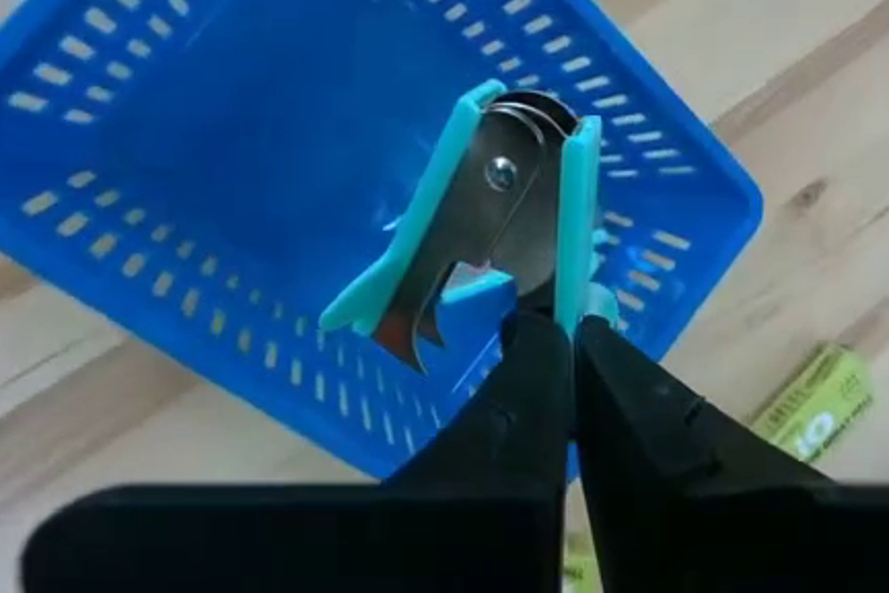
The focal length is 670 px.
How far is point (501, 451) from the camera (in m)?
0.064
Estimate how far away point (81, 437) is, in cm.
20.8
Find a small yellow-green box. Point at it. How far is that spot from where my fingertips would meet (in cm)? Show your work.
Where the fingertips would meet: at (569, 347), depth: about 11.0 cm
Small yellow-green box: at (824, 398), depth: about 28.3 cm
Ahead = object depth - fingertip depth = 28.3 - 11.0 = 17.3 cm
Right of the fingertips: about 12.5 cm
Down from the fingertips: about 5.2 cm
Total distance = sqrt(ahead^2 + right^2 + down^2) = sqrt(17.3^2 + 12.5^2 + 5.2^2) = 22.0 cm
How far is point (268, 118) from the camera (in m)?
0.206
